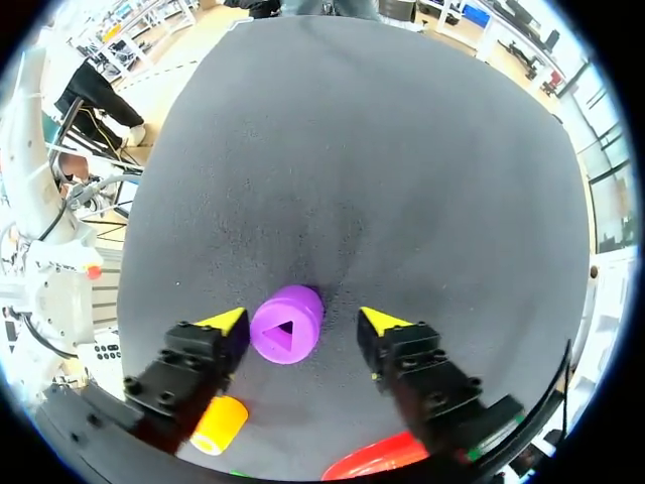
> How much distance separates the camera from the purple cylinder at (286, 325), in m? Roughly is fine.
0.09 meters
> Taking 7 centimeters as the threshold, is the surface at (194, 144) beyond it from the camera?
yep
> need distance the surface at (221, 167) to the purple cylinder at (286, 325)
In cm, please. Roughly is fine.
13 centimeters
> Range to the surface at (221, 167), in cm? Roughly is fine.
15 centimeters
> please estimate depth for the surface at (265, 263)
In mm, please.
138 millimeters
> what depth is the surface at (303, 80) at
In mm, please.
156 millimeters
